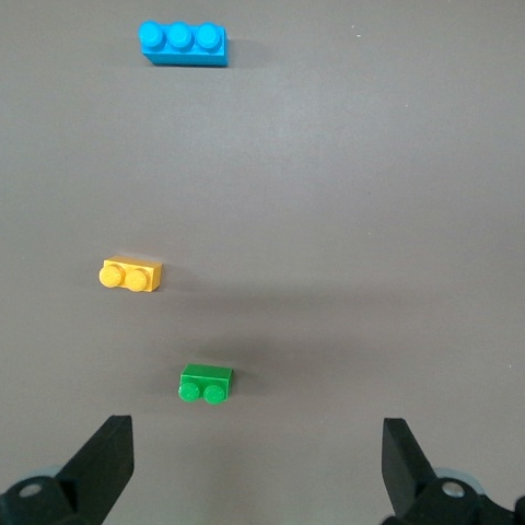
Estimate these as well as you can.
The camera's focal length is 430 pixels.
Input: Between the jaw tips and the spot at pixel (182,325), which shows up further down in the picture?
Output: The jaw tips.
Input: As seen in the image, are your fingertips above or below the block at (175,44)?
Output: Below.
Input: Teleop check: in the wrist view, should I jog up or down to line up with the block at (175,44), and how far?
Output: Up by 28.2 centimetres.
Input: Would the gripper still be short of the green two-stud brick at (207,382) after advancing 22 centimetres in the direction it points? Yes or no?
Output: Yes.
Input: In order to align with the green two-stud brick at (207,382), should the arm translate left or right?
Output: Left.
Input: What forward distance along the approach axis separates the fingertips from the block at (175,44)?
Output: 32.8 centimetres.
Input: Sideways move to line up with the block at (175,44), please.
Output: Left by 11.3 centimetres.
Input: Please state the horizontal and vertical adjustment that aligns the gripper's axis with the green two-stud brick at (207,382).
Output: Left by 9.2 centimetres, down by 11.8 centimetres.
